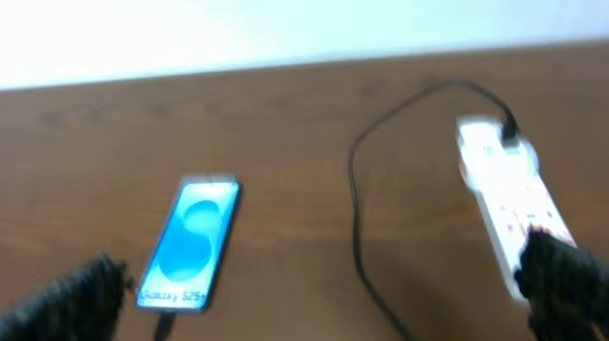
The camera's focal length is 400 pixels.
In gripper-forward terms, how far away is the phone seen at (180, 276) from the tips (cm)? Leave out the unit. Answer: 22.5
the white adapter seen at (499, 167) less than 66 cm from the end effector fingertips
Reply YES or NO. Answer: YES.
Tell me the sideways distance I'd have to cover to line up with the phone. Give it in cm. Leave out the unit. Use signs: + is right. Answer: -12.3
